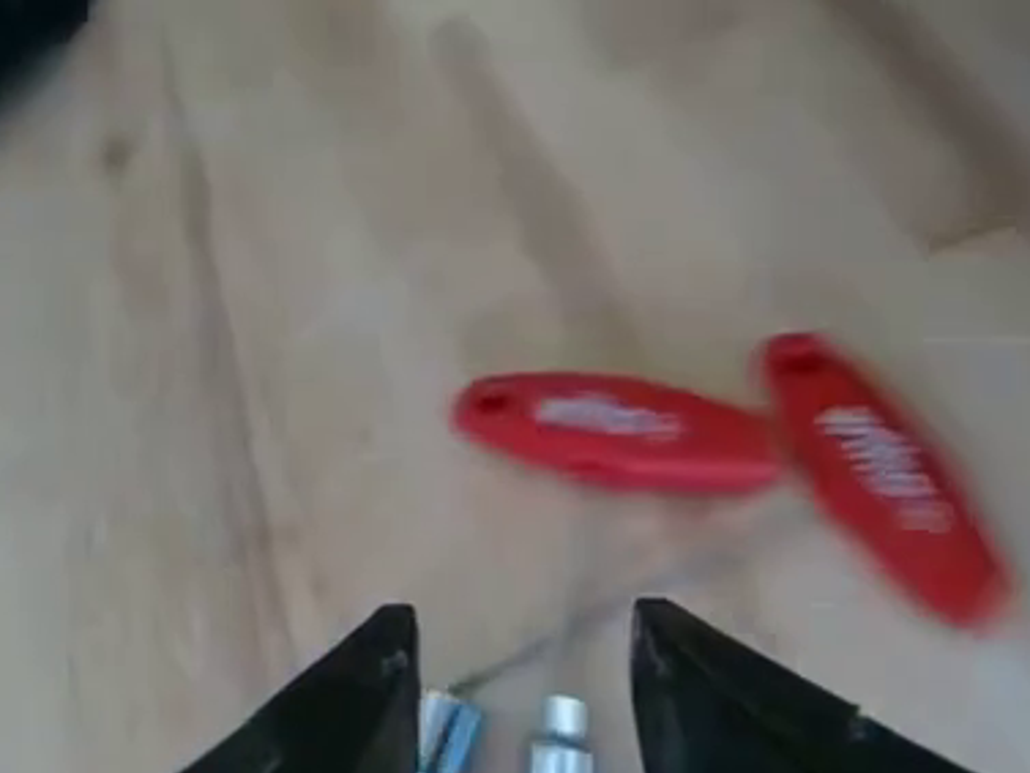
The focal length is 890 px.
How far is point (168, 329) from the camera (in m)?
0.276
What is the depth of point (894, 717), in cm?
18.0
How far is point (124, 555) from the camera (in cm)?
24.5
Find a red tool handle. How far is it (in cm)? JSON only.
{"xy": [859, 446], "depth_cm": 19.1}
